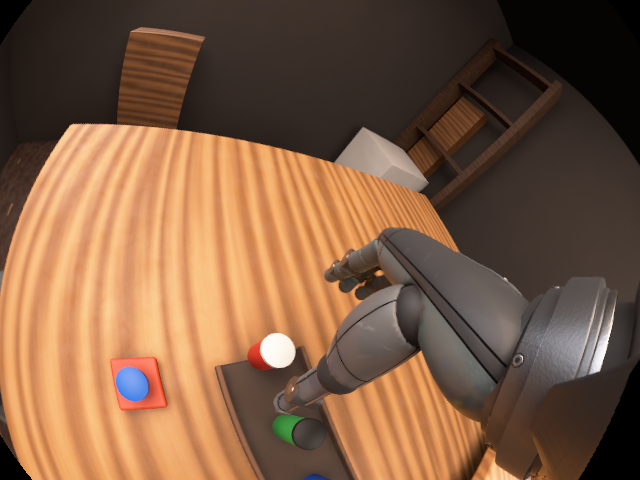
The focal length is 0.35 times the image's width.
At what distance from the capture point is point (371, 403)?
0.986 feet

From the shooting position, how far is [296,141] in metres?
1.802

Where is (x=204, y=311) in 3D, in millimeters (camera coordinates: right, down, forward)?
(-151, 93, 258)

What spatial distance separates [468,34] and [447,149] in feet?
3.941

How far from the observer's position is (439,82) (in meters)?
1.559

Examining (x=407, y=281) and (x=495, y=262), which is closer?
(x=407, y=281)

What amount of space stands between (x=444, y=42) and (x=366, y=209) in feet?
6.197

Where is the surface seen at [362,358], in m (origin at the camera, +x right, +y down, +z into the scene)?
(0.018, 0.050, 0.085)

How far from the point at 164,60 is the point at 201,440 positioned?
1.394m

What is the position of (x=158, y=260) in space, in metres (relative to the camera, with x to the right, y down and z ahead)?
(-0.222, 0.028, 0.254)

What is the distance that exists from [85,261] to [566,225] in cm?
253.0

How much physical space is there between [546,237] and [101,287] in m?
2.436

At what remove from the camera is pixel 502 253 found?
5.161ft

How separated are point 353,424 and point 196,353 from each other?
25.2 centimetres

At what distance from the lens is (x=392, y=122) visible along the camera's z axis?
1.913m

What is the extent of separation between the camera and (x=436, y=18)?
96.0cm

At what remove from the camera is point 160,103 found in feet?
2.847

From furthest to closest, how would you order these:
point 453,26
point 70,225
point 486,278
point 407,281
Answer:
point 453,26, point 70,225, point 407,281, point 486,278

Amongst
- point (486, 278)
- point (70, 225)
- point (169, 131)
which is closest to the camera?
point (486, 278)

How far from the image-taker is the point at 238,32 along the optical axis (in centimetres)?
86.2

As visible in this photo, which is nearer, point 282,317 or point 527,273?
point 282,317

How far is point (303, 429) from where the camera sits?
6.69 inches

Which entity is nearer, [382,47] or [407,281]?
[407,281]
